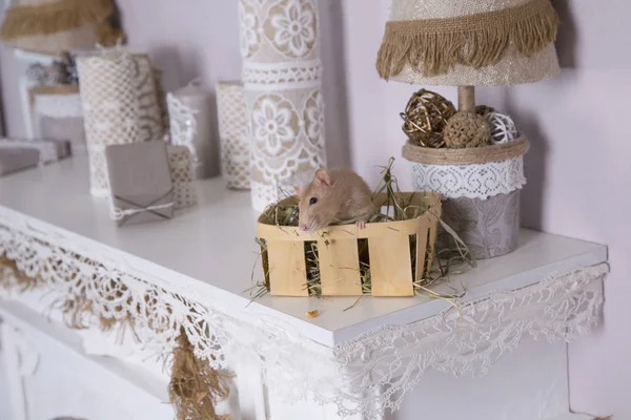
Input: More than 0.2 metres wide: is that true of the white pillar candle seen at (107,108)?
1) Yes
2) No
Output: 2
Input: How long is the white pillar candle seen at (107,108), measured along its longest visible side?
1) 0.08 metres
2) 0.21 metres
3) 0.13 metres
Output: 2
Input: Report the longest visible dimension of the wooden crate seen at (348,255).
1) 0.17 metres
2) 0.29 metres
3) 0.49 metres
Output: 1
